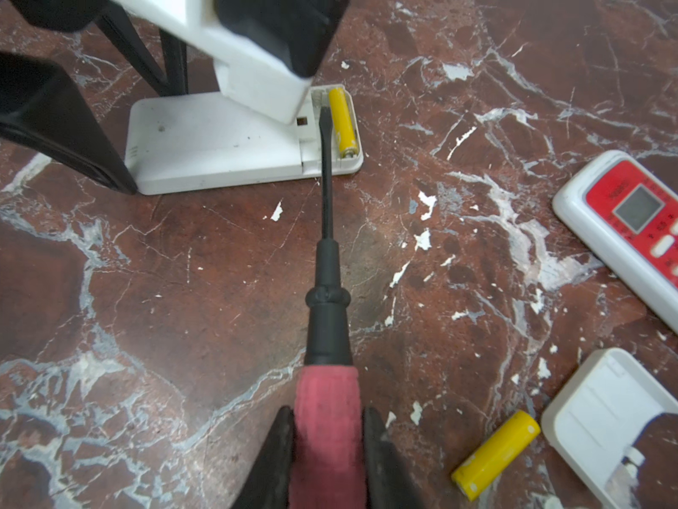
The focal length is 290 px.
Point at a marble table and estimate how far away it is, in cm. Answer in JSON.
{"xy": [148, 286], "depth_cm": 14.7}
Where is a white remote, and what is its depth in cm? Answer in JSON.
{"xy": [214, 141], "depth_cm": 15.6}
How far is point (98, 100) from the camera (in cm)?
18.2
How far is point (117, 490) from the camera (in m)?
0.12
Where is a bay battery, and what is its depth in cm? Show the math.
Pixel: (341, 121)
Edge pixels: (333, 88), (350, 154)
Size in the image = sqrt((350 - 333)^2 + (154 - 88)^2) = 68 px
True size: about 4.2 cm
Distance = focal length * true size / size in the image = 290 * 4.2 / 68 = 17.9 cm
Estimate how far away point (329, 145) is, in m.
0.12
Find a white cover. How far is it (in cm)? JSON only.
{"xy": [602, 414], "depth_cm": 13.5}
